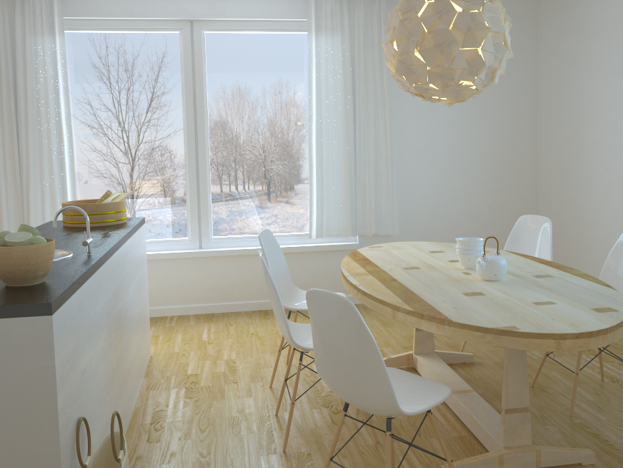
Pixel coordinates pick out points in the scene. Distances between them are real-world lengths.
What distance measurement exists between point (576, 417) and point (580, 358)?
294mm

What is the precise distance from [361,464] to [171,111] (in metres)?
3.48

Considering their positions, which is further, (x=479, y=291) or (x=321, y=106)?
(x=321, y=106)

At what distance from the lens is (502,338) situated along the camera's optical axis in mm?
2278

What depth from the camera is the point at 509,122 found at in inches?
221

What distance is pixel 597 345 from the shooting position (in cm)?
224

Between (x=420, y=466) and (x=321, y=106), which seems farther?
(x=321, y=106)

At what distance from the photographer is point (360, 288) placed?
9.81 ft

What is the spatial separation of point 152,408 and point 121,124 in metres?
2.63

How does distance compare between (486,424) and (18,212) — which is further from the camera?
(18,212)

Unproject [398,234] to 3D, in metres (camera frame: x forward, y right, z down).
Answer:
(5.61, 0.77, 0.00)

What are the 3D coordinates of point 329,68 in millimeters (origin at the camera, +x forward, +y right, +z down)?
(5251, 153, -1391)

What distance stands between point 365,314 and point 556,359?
1.65 metres

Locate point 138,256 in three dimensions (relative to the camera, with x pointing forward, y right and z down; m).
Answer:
(3.88, -1.05, 0.13)

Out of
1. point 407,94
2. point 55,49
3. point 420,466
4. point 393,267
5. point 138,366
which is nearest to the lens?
point 420,466

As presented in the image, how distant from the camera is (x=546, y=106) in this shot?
18.1 ft

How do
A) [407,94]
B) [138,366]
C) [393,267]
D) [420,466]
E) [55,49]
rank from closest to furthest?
[420,466], [393,267], [138,366], [55,49], [407,94]

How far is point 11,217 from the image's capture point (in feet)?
16.5

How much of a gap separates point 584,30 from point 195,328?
3854 millimetres

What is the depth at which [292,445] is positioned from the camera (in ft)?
9.94

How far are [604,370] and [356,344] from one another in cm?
240

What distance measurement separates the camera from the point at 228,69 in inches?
209

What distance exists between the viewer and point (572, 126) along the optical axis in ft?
16.8
